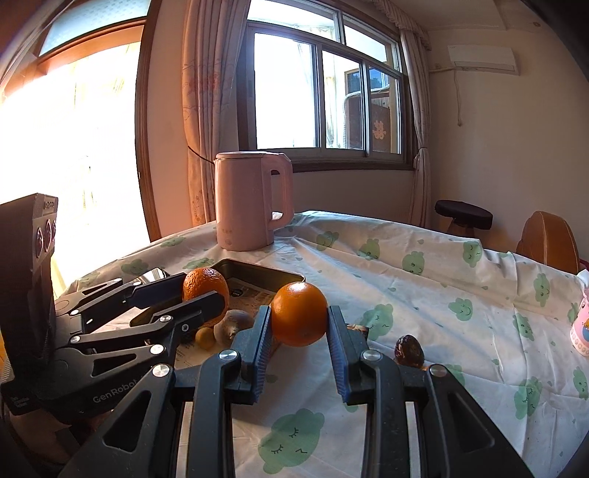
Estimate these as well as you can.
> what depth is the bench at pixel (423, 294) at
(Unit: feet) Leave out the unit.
1.0
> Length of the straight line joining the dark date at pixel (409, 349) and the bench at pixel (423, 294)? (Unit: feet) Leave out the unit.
0.5
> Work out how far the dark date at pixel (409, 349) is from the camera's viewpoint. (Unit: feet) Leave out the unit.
0.7
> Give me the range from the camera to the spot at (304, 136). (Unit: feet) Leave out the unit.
4.6
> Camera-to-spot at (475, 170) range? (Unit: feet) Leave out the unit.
5.5
